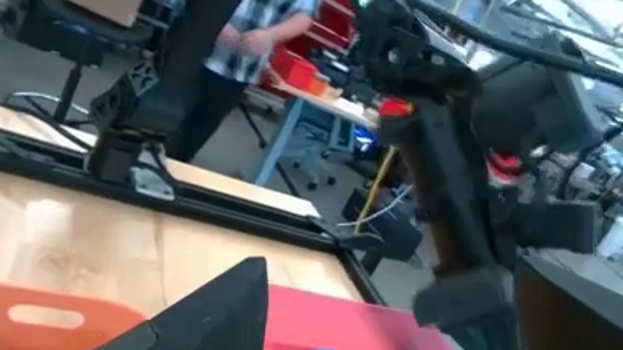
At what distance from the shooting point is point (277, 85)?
2.500 metres

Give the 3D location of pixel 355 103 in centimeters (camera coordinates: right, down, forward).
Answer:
(24.9, -40.1, 290.0)

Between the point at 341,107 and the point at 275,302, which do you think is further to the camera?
the point at 341,107

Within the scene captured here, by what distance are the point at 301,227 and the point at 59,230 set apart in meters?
0.370

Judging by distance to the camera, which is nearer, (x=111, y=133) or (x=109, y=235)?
(x=109, y=235)

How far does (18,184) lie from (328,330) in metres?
0.386

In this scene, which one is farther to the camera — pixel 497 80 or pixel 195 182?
pixel 195 182

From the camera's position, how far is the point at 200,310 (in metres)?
0.078

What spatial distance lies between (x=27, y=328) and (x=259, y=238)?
411mm

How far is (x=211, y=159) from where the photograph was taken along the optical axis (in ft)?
10.859

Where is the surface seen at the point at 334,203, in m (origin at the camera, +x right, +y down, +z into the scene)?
(0.165, 0.200, 3.575)

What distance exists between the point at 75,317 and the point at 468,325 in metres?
0.270

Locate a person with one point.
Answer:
[267,2]

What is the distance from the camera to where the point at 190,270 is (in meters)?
0.605

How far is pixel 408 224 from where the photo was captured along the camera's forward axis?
10.864ft

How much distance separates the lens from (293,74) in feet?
8.280

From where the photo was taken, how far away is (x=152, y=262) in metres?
0.584

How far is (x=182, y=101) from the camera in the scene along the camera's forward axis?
24.47 inches
